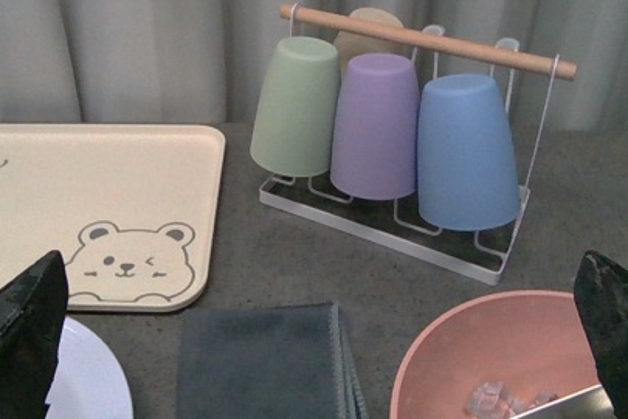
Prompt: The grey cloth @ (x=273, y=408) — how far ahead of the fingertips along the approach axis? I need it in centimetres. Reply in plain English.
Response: Measured along the approach axis, the fingertips are short of the grey cloth by 18.2 cm.

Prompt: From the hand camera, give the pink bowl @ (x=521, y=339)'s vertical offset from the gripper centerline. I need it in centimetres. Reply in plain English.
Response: In the tool frame, the up-or-down offset from the tool line to the pink bowl is 22.8 cm down.

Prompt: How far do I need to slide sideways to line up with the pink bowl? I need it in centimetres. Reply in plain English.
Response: Laterally, the pink bowl lies away from the gripper tips by 15.2 cm right.

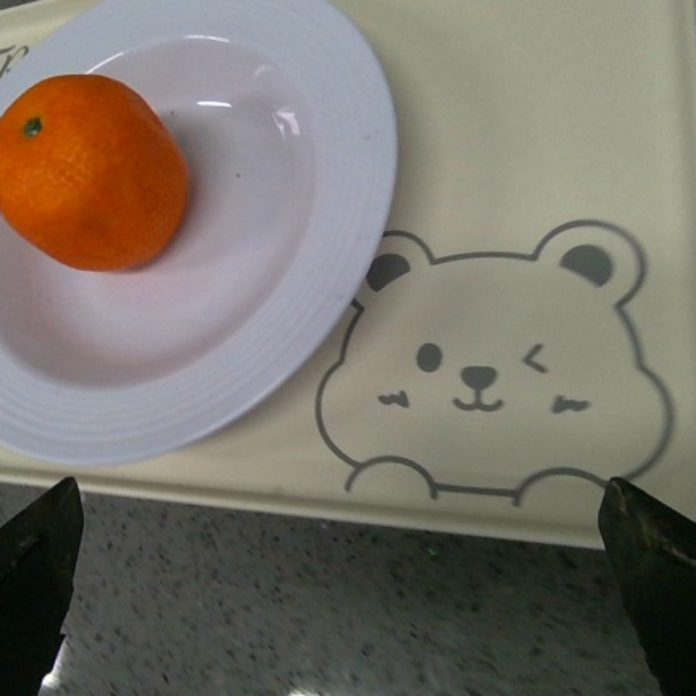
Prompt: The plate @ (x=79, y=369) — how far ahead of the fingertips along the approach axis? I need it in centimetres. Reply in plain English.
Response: Measured along the approach axis, the fingertips are short of the plate by 14.5 cm.

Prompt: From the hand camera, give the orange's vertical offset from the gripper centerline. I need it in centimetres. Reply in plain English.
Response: In the tool frame, the up-or-down offset from the tool line to the orange is 1.5 cm up.

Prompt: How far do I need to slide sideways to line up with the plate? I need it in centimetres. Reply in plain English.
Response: Laterally, the plate lies away from the gripper tips by 8.9 cm left.

